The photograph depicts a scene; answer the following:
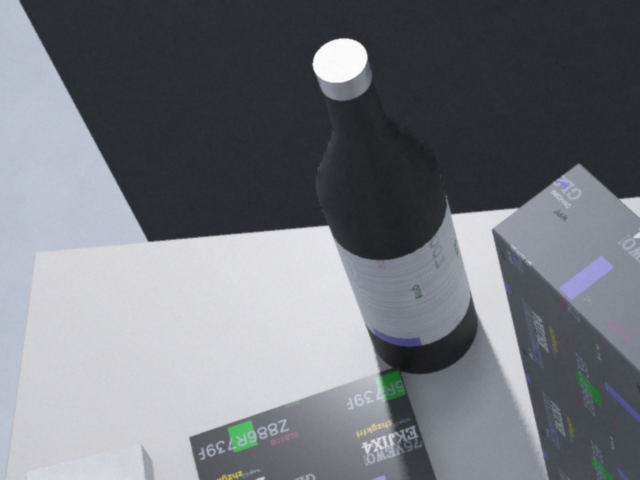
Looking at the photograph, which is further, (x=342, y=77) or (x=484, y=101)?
(x=484, y=101)

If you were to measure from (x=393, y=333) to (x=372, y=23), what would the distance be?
324 millimetres

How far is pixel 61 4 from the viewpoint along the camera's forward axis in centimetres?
137.2

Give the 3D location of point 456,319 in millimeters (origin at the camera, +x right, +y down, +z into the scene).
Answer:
(91, 53, 1162)

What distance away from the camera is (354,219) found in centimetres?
104.6

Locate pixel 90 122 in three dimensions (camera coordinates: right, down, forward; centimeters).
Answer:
(-19.7, -10.1, 150.3)

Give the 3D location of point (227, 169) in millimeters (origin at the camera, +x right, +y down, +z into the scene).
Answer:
(-82, -63, 1557)

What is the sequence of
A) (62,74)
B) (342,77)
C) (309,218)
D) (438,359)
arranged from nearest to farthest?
(342,77) < (438,359) < (62,74) < (309,218)

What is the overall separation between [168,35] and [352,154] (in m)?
0.42

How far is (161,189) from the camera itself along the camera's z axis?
1.59 meters

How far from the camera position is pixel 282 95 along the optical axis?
4.802 feet

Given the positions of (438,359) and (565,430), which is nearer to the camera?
(565,430)

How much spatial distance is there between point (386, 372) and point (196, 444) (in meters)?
0.14

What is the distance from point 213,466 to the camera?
46.59 inches

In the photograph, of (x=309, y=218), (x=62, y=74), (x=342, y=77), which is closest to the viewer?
(x=342, y=77)

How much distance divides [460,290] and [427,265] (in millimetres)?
64

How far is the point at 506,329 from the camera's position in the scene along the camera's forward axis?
120.5cm

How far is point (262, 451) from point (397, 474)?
0.10m

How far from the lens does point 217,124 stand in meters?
1.50

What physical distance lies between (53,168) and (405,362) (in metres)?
1.34

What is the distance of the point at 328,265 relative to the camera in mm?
1263

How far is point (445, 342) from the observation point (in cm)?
117.2

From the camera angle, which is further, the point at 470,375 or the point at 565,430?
the point at 470,375
